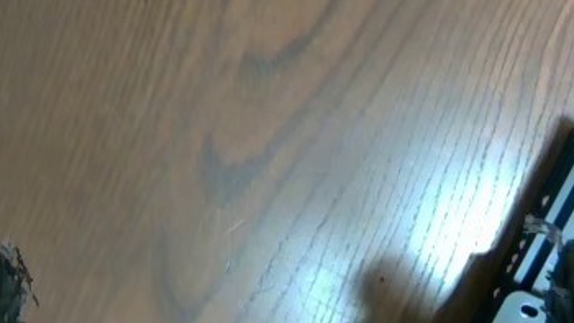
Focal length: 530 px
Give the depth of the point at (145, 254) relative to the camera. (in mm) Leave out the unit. 351
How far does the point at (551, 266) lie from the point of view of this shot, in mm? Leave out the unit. 337
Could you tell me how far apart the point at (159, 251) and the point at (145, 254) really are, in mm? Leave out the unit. 10
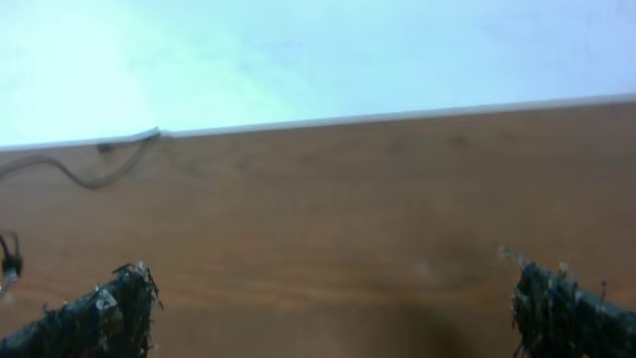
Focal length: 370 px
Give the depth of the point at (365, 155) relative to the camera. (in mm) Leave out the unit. 548
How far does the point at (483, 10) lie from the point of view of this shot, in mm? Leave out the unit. 488
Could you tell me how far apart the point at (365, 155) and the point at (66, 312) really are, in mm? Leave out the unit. 494
